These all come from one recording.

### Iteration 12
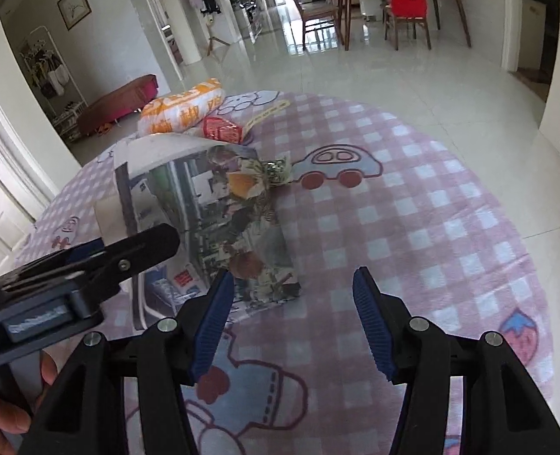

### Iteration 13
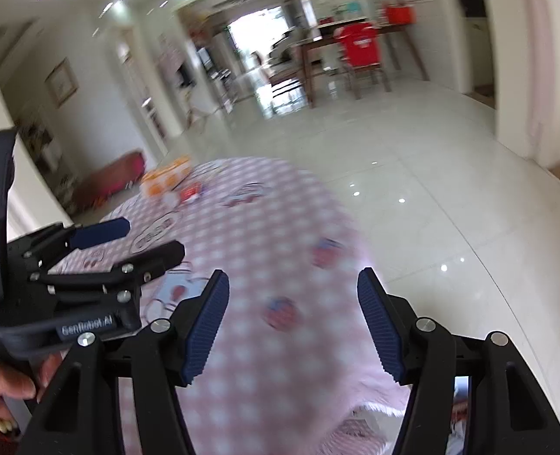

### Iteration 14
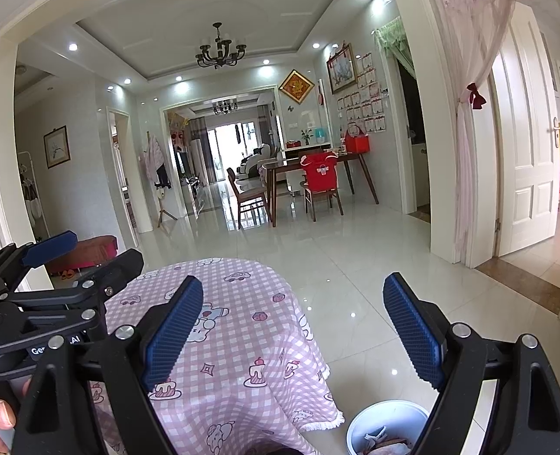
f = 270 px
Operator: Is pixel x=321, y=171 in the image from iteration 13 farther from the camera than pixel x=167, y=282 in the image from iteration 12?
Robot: yes
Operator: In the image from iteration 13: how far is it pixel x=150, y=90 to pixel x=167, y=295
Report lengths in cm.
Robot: approx. 420.5 cm
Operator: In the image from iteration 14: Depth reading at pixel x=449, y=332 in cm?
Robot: approx. 7.5 cm
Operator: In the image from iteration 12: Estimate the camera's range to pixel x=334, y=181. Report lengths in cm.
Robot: approx. 17.0 cm
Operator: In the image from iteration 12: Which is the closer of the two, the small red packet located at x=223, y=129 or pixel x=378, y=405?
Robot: pixel x=378, y=405
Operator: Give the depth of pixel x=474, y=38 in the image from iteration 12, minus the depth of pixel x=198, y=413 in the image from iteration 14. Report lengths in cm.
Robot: 133.0 cm
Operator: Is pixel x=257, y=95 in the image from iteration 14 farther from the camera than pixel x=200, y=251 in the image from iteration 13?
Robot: yes
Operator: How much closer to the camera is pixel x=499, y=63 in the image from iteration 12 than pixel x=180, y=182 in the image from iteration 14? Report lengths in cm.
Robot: 325.1 cm
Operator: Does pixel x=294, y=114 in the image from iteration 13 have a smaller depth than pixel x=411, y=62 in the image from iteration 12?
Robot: no
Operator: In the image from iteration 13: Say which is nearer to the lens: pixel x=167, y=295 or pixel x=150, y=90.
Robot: pixel x=167, y=295
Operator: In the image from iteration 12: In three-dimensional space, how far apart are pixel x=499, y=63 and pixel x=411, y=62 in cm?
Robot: approx. 94.9 cm
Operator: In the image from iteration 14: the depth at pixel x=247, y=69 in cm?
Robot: approx. 417.1 cm
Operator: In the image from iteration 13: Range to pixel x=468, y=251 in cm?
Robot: approx. 87.2 cm
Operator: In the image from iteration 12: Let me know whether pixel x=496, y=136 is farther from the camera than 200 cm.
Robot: no
